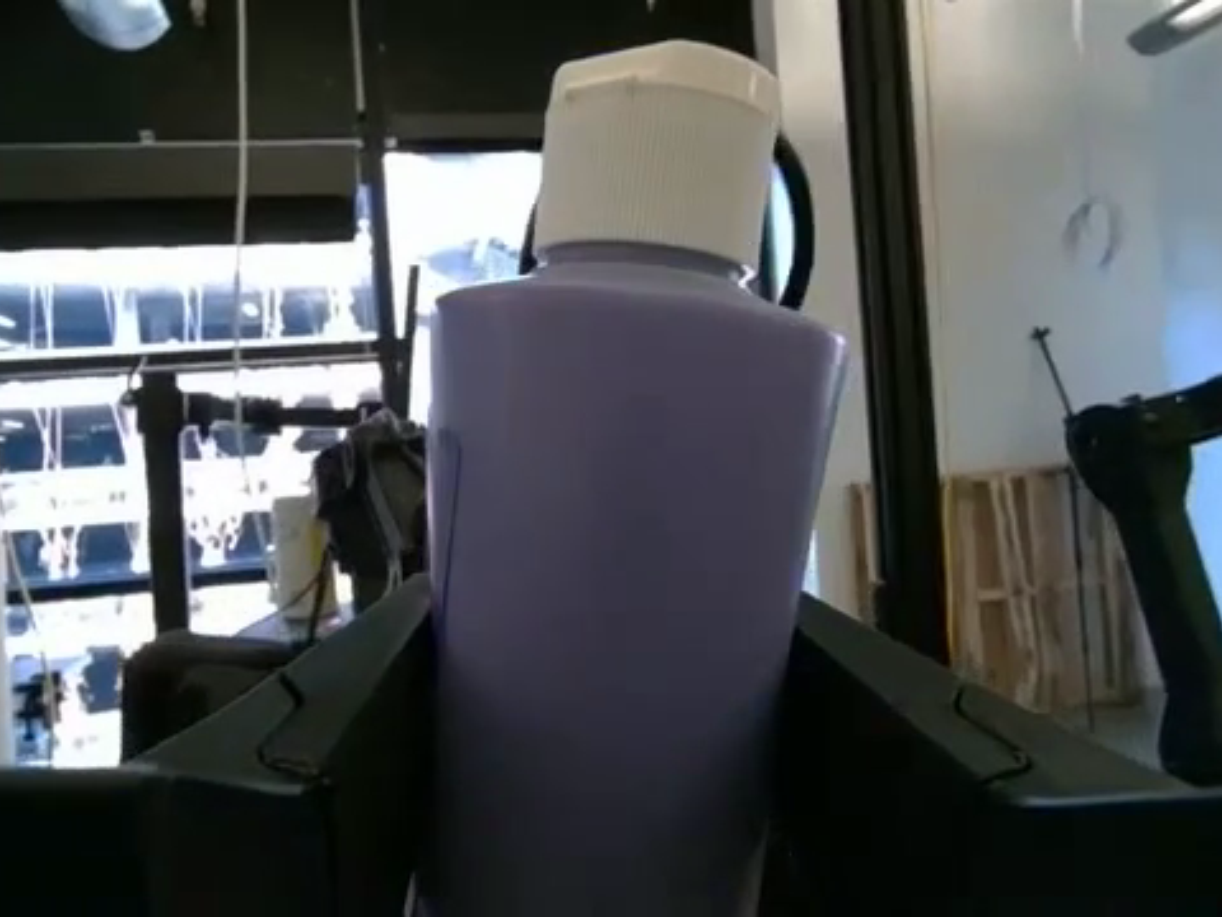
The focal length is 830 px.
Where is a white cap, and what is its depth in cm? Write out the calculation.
Location: (665, 110)
Edges: (545, 142), (769, 156)
Size in the image = sqrt((769 - 545)^2 + (156 - 142)^2) = 224 px
Actual size: about 2.3 cm
Depth = focal length * actual size / size in the image = 830 * 2.3 / 224 = 8.5 cm
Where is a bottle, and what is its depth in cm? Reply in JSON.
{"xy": [637, 390], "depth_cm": 7.5}
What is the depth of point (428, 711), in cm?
8.9
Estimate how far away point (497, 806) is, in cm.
8.4
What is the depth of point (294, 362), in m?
3.11
